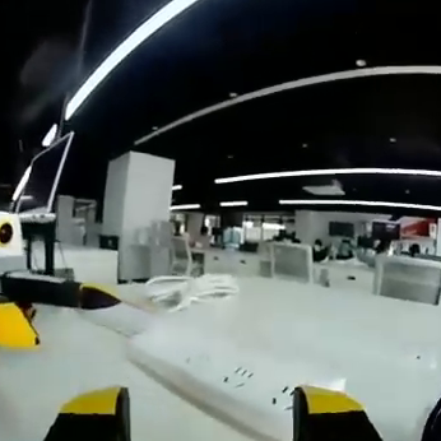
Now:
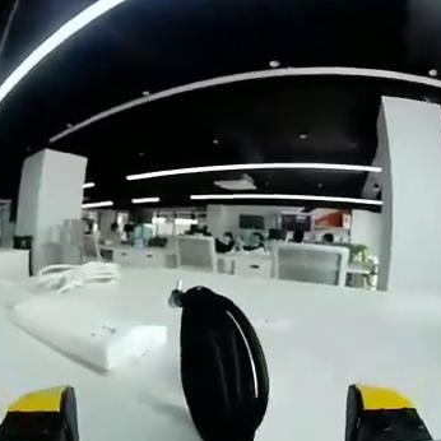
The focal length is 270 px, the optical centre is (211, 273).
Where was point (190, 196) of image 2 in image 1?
[279, 201]
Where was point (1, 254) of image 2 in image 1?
[88, 253]
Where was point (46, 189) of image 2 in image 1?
[133, 190]
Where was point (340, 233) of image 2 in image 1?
[427, 244]
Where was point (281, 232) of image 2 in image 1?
[368, 240]
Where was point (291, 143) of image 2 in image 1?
[378, 147]
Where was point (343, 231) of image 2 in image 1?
[429, 241]
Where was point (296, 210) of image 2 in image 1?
[384, 218]
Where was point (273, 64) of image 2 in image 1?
[359, 63]
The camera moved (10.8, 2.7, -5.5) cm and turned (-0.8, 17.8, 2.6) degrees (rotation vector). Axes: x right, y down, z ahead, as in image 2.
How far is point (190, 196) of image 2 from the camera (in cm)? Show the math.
Match in image 1: (279, 201)
Lens distortion: small
With the camera's turn undone = (279, 201) rotated by (0.8, -17.8, -2.6) degrees = (191, 198)
Disparity in y = 198 − 196 = 2 px, too small to triangulate
Depth ≈ 507.4 cm
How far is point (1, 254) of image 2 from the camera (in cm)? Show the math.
Match in image 1: (88, 253)
Lens distortion: too large to triangulate
Depth ≈ 165.5 cm
